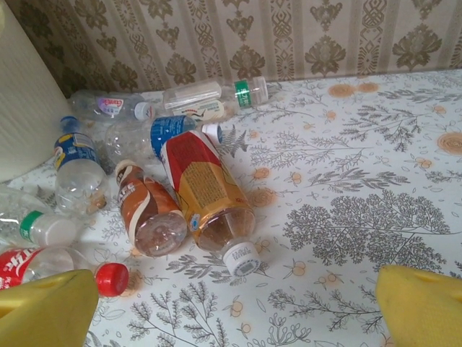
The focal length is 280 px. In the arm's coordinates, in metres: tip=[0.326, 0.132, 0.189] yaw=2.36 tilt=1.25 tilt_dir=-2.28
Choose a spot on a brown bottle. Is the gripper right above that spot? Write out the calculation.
Brown bottle: at (144, 210)
Spot straight below the gripper: below the image
Gap right in the image ~ -0.112 m
Gap up in the image ~ 0.131 m
Image right, in the arm's axes = (cos(yaw), sin(yaw)) = (cos(2.36), sin(2.36)) = (-0.710, 0.704)
Image up, in the arm's axes = (-sin(yaw), cos(yaw)) = (-0.704, -0.710)
Move = gap right * image right + gap up * image up = -0.112 * (-0.710, 0.704) + 0.131 * (-0.704, -0.710) = (-0.013, -0.172) m
New position = tip + move = (0.326, 0.132) + (-0.013, -0.172) = (0.313, -0.040) m
Distance to move = sqrt((-0.013)**2 + (-0.172)**2) = 0.172 m
Lined up (within 0.02 m)? 0.172 >= 0.02, so no
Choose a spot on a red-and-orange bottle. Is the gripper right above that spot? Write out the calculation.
Red-and-orange bottle: at (206, 187)
Spot straight below the gripper: below the image
Gap right in the image ~ -0.050 m
Gap up in the image ~ 0.149 m
Image right, in the arm's axes = (cos(yaw), sin(yaw)) = (cos(2.36), sin(2.36)) = (-0.710, 0.704)
Image up, in the arm's axes = (-sin(yaw), cos(yaw)) = (-0.704, -0.710)
Move = gap right * image right + gap up * image up = -0.050 * (-0.710, 0.704) + 0.149 * (-0.704, -0.710) = (-0.069, -0.141) m
New position = tip + move = (0.326, 0.132) + (-0.069, -0.141) = (0.257, -0.009) m
Distance to move = sqrt((-0.069)**2 + (-0.141)**2) = 0.157 m
Lined up (within 0.02 m)? 0.157 >= 0.02, so no
